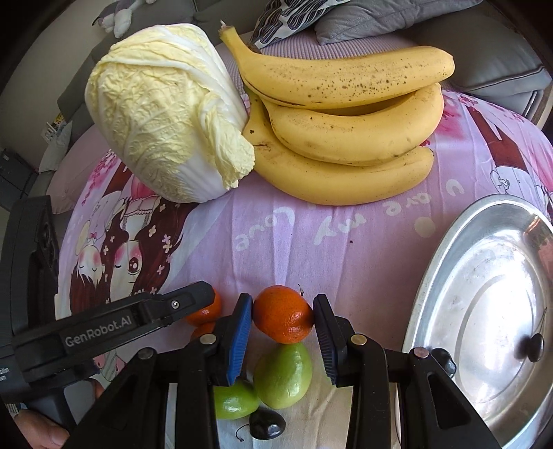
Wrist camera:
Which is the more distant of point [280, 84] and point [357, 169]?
point [357, 169]
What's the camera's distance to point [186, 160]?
roughly 12.0 centimetres
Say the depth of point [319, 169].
roughly 14.7 centimetres
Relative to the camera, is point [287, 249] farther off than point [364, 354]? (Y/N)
Y
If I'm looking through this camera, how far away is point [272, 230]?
roughly 17.0 centimetres
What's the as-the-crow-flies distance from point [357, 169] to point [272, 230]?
roughly 8.2 centimetres
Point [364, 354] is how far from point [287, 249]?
roughly 10.7 centimetres
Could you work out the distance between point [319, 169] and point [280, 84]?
roughly 6.8 centimetres
